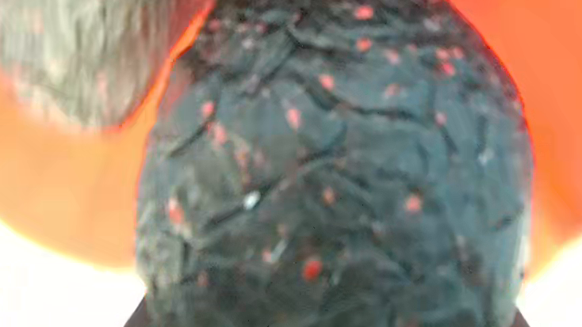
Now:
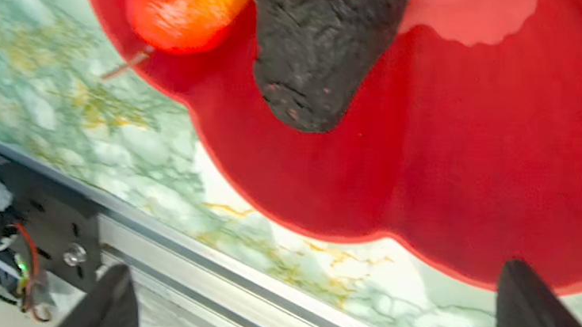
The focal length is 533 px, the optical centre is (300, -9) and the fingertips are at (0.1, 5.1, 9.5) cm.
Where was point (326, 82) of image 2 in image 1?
[98, 74]
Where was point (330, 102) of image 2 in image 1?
[109, 100]
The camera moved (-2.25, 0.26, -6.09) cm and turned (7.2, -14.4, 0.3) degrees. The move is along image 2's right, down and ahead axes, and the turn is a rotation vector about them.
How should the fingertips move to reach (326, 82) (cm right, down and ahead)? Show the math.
Match in image 1: (98, 74)
Lens distortion: small
Corrected for the turn = (98, 74) rotated by (-7.2, 14.4, -0.3) degrees = (238, 138)
Parallax in x = 238 - 326 = -88 px
Pixels from centre = 238 - 300 = -62 px
Depth = (focal length * move right - pixels from centre * move ahead) / parallax = (533 * (-2.25) - (-62) * (-6.09)) / (-88) = (-1199.25 - 377.58) / (-88) = -1576.83 / (-88) = 17.9 cm
Right of the camera: about 0.9 cm
Down from the camera: about 2.9 cm
Offset = (right, down, depth) - fingertips = (0.9, 2.9, 17.9) - (0.1, 5.1, 9.5) = (0.8, -2.2, 8.4) cm
Between the fingers? no
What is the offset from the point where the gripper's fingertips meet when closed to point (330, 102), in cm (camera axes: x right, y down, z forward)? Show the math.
Match in image 1: (109, 100)
Lens distortion: small
Corrected for the turn = (109, 100) rotated by (-7.2, 14.4, -0.3) degrees = (247, 165)
Parallax in x = 247 - 330 = -83 px
Pixels from centre = 247 - 300 = -53 px
Depth = (focal length * move right - pixels from centre * move ahead) / parallax = (533 * (-2.25) - (-53) * (-6.09)) / (-83) = (-1199.25 - 322.77) / (-83) = -1522.02 / (-83) = 18.3 cm
Right of the camera: about 1.0 cm
Down from the camera: about 3.6 cm
Offset = (right, down, depth) - fingertips = (1.0, 3.6, 18.3) - (0.1, 5.1, 9.5) = (0.9, -1.5, 8.8) cm
Between the fingers? no
